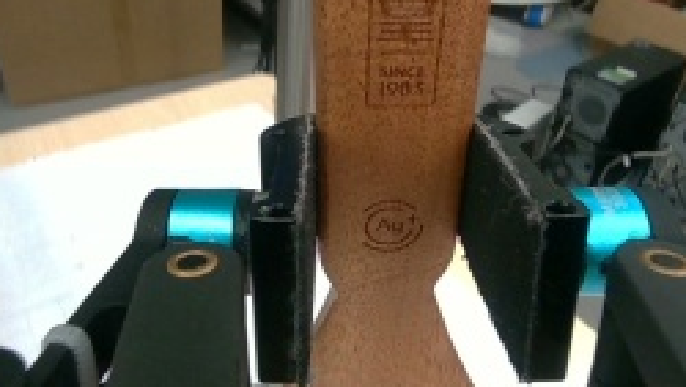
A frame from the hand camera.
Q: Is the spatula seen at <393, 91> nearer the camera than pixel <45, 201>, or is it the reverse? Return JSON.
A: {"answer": "spatula seen at <393, 91>"}
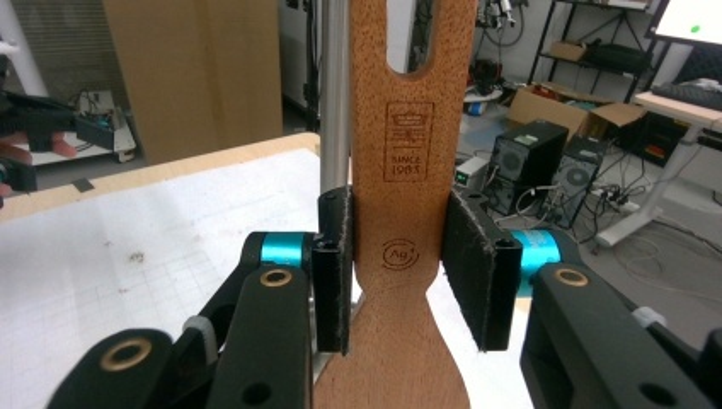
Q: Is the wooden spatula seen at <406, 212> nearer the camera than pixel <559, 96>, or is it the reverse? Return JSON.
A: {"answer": "wooden spatula seen at <406, 212>"}
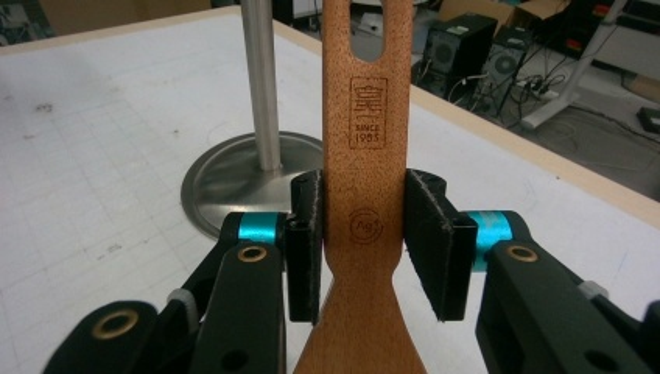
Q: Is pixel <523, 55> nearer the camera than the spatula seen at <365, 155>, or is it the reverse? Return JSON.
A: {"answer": "spatula seen at <365, 155>"}
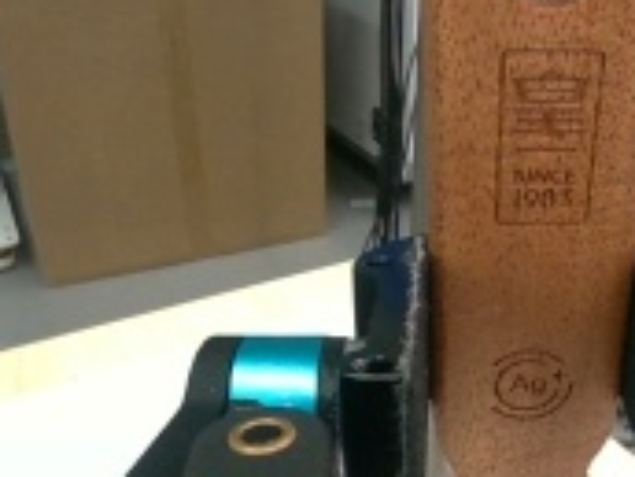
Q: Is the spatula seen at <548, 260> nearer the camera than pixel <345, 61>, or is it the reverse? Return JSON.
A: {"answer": "spatula seen at <548, 260>"}
